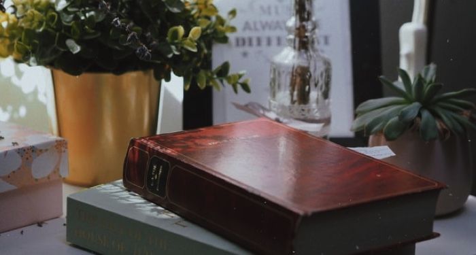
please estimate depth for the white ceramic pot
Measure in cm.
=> Depth: 106.5 centimeters.
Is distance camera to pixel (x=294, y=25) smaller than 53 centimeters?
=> no
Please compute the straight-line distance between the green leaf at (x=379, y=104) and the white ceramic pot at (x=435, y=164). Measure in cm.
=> Around 7.9 centimeters.
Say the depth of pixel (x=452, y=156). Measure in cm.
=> Somewhere near 106.8 centimeters.
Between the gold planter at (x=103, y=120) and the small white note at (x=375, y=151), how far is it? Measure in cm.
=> roughly 29.0 centimeters
